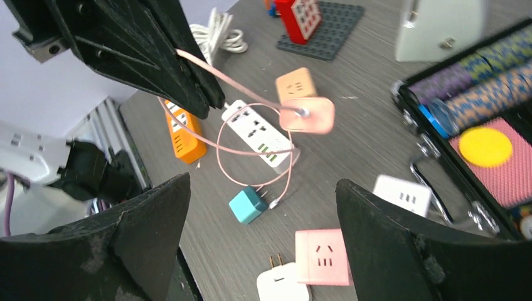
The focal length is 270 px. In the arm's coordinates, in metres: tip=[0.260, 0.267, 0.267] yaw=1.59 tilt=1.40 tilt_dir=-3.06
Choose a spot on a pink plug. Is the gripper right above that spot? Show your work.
Pink plug: at (322, 263)
Going straight down, the gripper lands at: (326, 242)
Gap right in the image ≈ -0.007 m
Gap up in the image ≈ -0.022 m
Image right, in the arm's axes = (cos(yaw), sin(yaw)) = (cos(1.59), sin(1.59)) = (-0.019, 1.000)
Image up, in the arm's axes = (-sin(yaw), cos(yaw)) = (-1.000, -0.019)
Move = gap right × image right + gap up × image up = -0.007 × (-0.019, 1.000) + (-0.022) × (-1.000, -0.019) = (0.022, -0.007) m
Target = tip + move = (0.260, 0.267) + (0.022, -0.007) = (0.282, 0.260) m
Distance to move = √(0.022² + (-0.007)²) = 0.023 m
Lined up (within 0.02 m)? 0.023 ≥ 0.02, so no
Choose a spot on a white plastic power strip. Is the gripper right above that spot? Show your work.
White plastic power strip: at (261, 136)
Going straight down, the gripper lands at: (326, 242)
Gap right in the image ≈ -0.093 m
Gap up in the image ≈ 0.177 m
Image right, in the arm's axes = (cos(yaw), sin(yaw)) = (cos(1.59), sin(1.59)) = (-0.019, 1.000)
Image up, in the arm's axes = (-sin(yaw), cos(yaw)) = (-1.000, -0.019)
Move = gap right × image right + gap up × image up = -0.093 × (-0.019, 1.000) + 0.177 × (-1.000, -0.019) = (-0.175, -0.096) m
Target = tip + move = (0.260, 0.267) + (-0.175, -0.096) = (0.085, 0.171) m
Distance to move = √((-0.175)² + (-0.096)²) = 0.200 m
Lined up (within 0.02 m)? 0.200 ≥ 0.02, so no
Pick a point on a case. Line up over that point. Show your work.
Case: at (490, 216)
Going straight down, the gripper lands at: (326, 242)
Gap right in the image ≈ 0.168 m
Gap up in the image ≈ 0.018 m
Image right, in the arm's axes = (cos(yaw), sin(yaw)) = (cos(1.59), sin(1.59)) = (-0.019, 1.000)
Image up, in the arm's axes = (-sin(yaw), cos(yaw)) = (-1.000, -0.019)
Move = gap right × image right + gap up × image up = 0.168 × (-0.019, 1.000) + 0.018 × (-1.000, -0.019) = (-0.021, 0.168) m
Target = tip + move = (0.260, 0.267) + (-0.021, 0.168) = (0.239, 0.435) m
Distance to move = √((-0.021)² + 0.168²) = 0.169 m
Lined up before the move (within 0.02 m)? 0.169 ≥ 0.02, so no
